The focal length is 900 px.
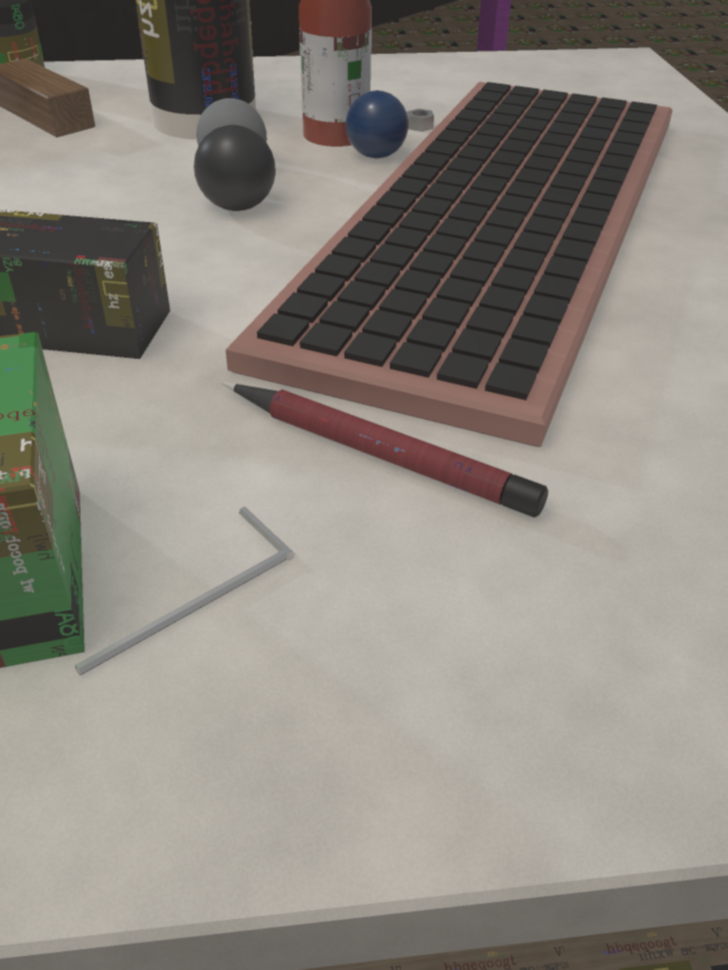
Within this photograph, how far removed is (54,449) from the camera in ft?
0.869

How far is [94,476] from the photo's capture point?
1.045 feet

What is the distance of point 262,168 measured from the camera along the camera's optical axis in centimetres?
45.9

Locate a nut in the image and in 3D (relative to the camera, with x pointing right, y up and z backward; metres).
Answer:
(421, 119), at (0.036, 0.232, -0.569)

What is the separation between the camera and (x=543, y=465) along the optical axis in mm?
326

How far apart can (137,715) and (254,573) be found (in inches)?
2.27

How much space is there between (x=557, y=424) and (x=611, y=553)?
69 millimetres

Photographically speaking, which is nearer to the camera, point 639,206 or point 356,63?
point 639,206

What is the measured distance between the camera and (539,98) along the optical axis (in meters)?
0.576

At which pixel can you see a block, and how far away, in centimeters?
(45, 98), 54.6 centimeters

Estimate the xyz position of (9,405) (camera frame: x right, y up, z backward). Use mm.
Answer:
(-95, 21, -241)

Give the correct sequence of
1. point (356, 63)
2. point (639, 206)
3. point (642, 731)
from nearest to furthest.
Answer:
point (642, 731), point (639, 206), point (356, 63)

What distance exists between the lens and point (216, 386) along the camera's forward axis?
36.1 centimetres

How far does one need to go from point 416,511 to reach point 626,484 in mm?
76

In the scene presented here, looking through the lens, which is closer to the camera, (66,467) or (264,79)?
(66,467)

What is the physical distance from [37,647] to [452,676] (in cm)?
11.8

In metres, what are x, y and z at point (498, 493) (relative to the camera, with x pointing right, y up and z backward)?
(0.045, -0.003, -0.303)

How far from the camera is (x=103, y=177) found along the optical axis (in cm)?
51.5

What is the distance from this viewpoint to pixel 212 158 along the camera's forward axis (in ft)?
1.485
